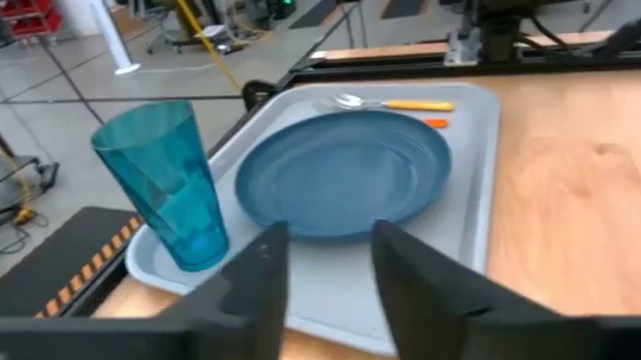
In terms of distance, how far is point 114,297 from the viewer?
0.380 m

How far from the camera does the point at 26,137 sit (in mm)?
3213

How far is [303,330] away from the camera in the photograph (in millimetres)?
299

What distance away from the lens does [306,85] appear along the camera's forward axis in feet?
2.471

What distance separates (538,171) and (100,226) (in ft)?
6.844

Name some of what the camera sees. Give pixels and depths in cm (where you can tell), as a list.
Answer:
- cup (161, 199): 33.7 cm
- spoon (393, 104)

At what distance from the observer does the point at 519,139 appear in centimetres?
48.6

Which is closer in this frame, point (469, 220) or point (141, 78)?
point (469, 220)

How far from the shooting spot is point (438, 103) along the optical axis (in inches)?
22.88

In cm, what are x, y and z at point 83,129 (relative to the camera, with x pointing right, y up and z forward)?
(-202.8, 43.1, 314.8)

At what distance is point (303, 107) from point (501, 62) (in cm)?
33.3

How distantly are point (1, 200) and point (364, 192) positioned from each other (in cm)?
274.1

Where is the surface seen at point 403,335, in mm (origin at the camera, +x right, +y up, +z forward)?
(19, -36, 90)

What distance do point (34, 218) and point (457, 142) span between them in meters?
2.508

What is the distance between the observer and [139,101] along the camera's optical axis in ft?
11.276

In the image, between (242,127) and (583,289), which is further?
(242,127)

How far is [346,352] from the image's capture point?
29.8cm

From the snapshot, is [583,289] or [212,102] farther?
[212,102]
